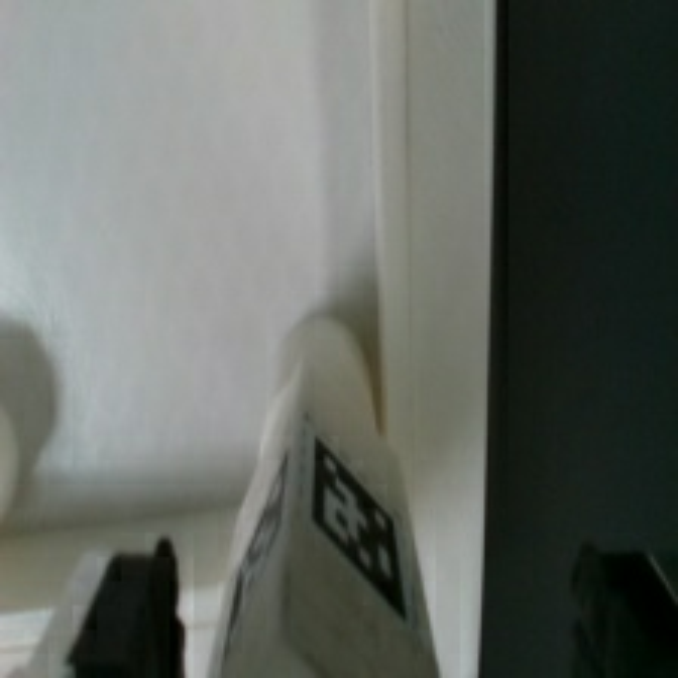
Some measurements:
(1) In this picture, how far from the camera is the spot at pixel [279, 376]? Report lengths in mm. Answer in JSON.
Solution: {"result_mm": 145}
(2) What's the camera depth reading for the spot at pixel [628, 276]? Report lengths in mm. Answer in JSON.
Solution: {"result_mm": 151}
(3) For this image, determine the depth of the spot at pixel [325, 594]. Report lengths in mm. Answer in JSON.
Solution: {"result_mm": 64}
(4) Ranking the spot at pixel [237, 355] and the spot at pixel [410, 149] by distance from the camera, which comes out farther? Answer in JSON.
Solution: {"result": "spot at pixel [237, 355]"}
